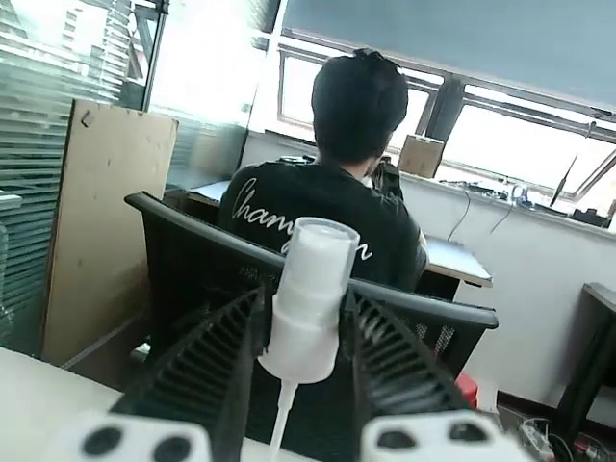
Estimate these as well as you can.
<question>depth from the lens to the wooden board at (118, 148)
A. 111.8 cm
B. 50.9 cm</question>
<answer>A</answer>
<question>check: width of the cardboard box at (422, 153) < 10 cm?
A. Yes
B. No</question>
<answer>B</answer>
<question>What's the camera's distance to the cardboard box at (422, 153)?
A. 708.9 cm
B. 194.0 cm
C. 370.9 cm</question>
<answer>B</answer>
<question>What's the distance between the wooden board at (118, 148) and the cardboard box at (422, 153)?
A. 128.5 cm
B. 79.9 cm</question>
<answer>A</answer>
